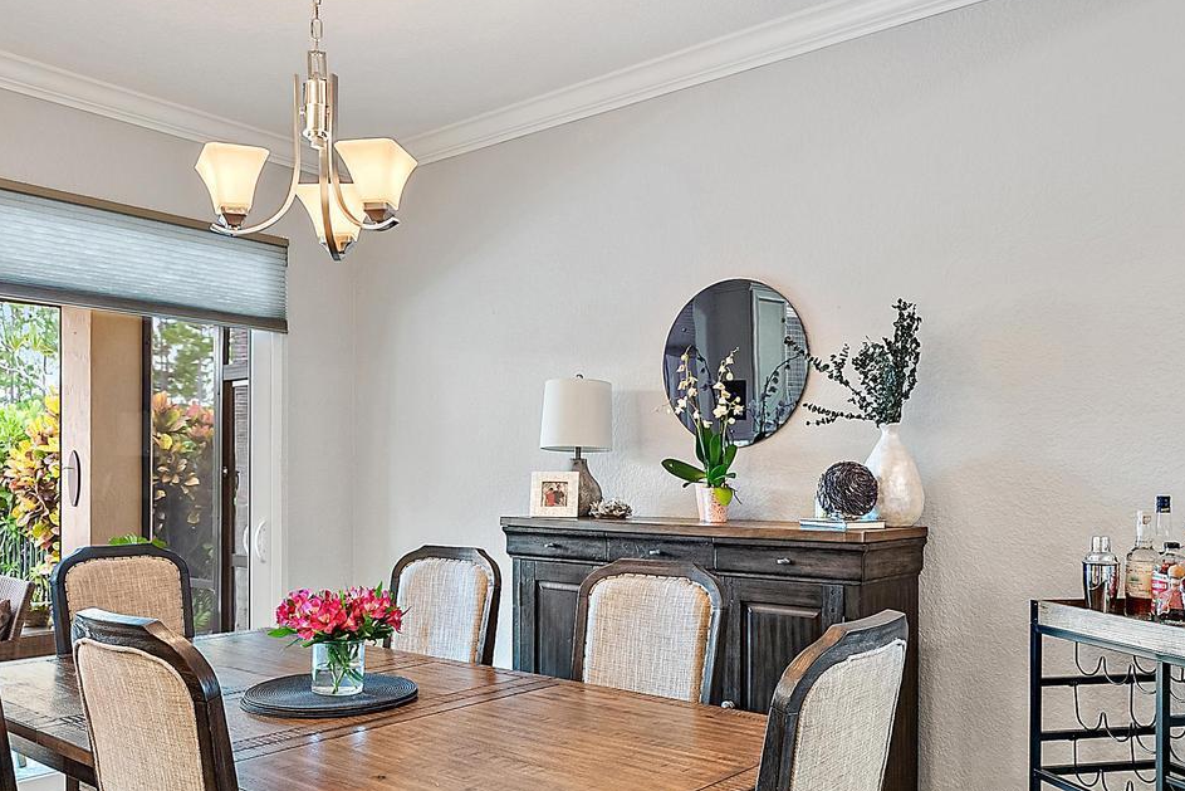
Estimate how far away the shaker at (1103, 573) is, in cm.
241.9
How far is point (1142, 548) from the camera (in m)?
2.35
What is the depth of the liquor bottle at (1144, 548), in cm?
239.0
